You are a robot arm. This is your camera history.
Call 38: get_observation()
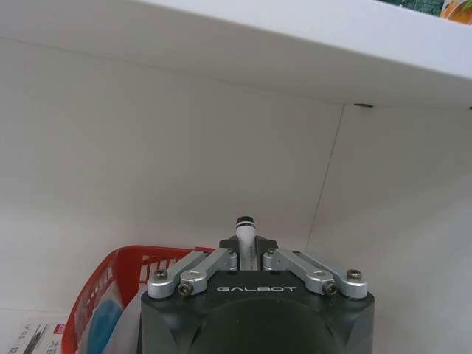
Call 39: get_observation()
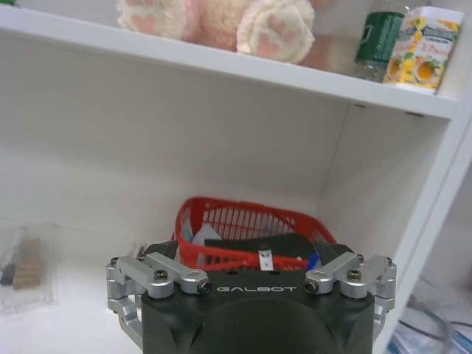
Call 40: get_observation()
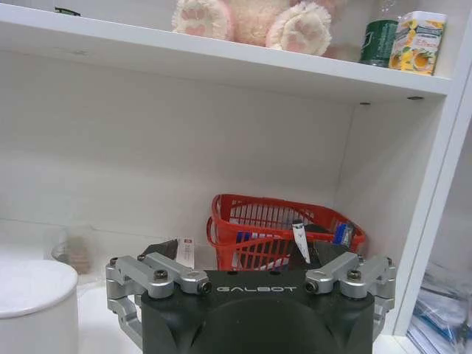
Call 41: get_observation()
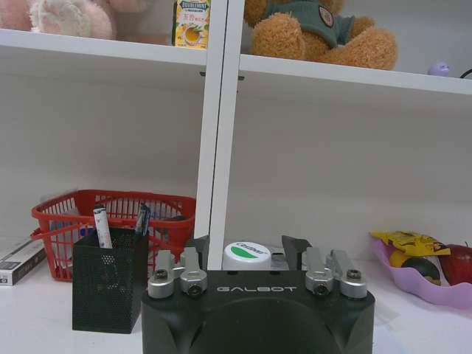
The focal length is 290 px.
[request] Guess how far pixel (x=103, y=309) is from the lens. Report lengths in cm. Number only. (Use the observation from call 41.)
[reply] 34.6
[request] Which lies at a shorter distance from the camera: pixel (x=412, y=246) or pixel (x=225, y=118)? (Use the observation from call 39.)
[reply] pixel (x=412, y=246)
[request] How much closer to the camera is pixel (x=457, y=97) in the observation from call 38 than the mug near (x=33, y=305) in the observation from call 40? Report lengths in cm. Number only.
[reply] 7.1
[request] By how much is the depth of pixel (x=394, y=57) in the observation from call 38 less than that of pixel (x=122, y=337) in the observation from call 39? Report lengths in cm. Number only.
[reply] 25.1
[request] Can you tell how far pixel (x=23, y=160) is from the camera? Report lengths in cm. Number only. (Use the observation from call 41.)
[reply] 57.2
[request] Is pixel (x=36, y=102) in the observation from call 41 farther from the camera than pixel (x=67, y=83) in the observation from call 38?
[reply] yep
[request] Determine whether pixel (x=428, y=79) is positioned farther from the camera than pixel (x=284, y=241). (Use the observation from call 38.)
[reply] nope
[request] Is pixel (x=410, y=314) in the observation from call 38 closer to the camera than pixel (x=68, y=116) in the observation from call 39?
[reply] yep
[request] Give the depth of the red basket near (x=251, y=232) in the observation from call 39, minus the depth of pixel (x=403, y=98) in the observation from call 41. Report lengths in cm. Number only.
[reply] 12.0
